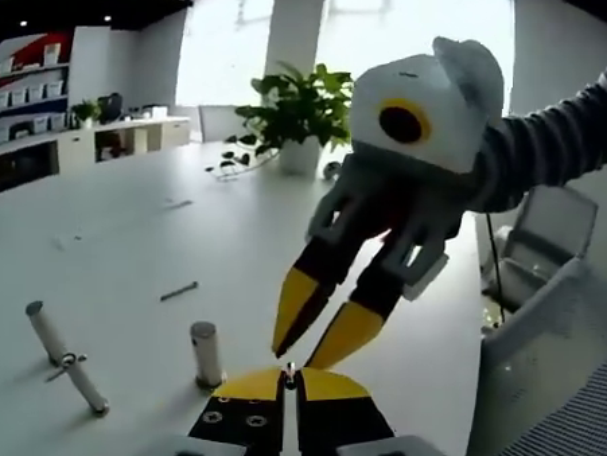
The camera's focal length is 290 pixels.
Input: Depth estimate for the spot at [82, 61], please. [m]
Output: 3.11
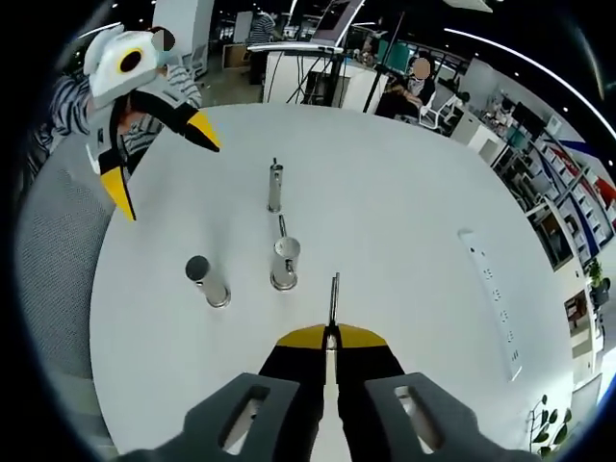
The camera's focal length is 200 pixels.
Input: Depth estimate for the spot at [385, 239], please. [m]
Output: 0.26
